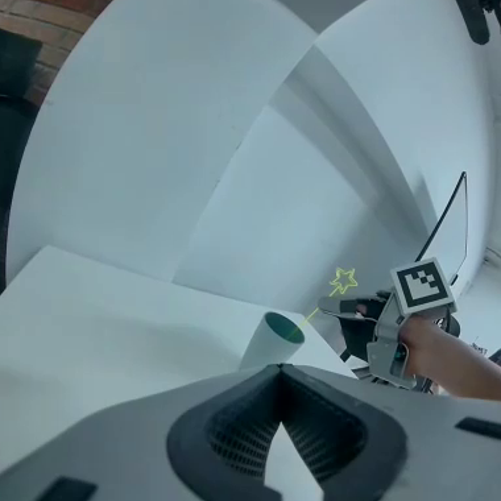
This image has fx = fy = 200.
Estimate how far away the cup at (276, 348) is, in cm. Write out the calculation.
Physical size ≈ 6.9 cm
Endpoints: (252, 336), (291, 356)
Apparent size = √((291 − 252)² + (356 − 336)²) = 44 px
Depth = focal length × physical size / apparent size = 200 × 6.9 / 44 = 31.4 cm
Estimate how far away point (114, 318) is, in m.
0.266
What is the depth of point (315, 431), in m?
0.072
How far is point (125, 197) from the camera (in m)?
0.329
